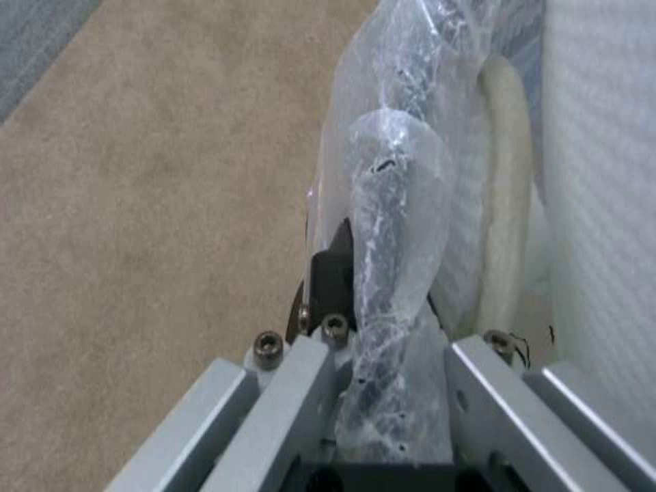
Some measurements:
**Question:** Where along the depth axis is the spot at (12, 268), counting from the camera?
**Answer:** 45.0 centimetres

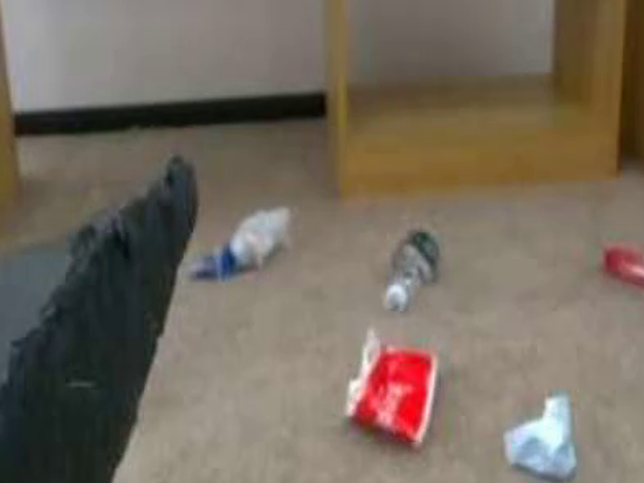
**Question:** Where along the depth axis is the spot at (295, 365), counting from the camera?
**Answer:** 111.1 centimetres

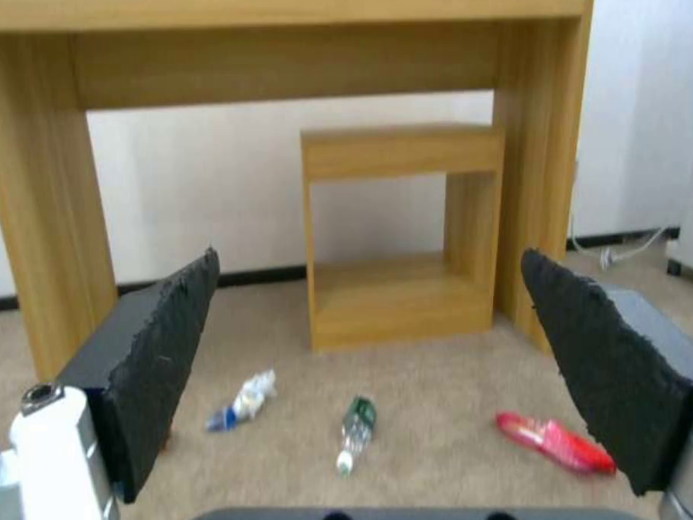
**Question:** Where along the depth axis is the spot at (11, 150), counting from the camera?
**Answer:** 79.5 centimetres

